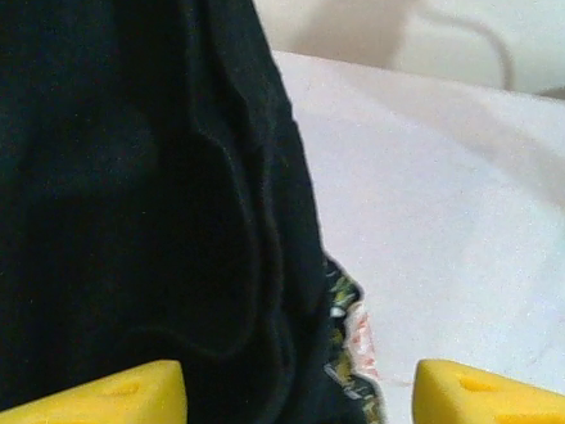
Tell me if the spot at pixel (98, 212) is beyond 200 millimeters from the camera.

No

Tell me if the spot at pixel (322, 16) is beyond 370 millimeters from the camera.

Yes

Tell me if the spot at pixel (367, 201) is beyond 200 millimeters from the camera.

Yes

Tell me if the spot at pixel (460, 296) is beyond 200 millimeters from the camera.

Yes

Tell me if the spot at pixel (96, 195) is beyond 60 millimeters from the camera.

Yes

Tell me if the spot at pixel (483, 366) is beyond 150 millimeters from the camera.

Yes

